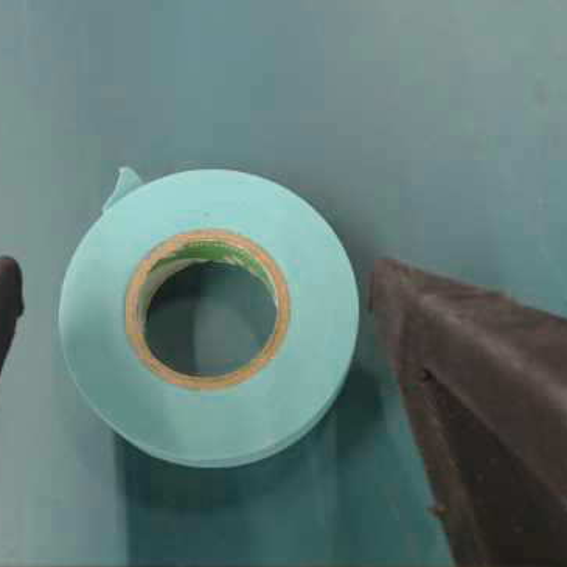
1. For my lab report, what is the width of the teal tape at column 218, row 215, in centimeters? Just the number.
5.3
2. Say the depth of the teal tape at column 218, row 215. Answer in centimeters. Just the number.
18.4
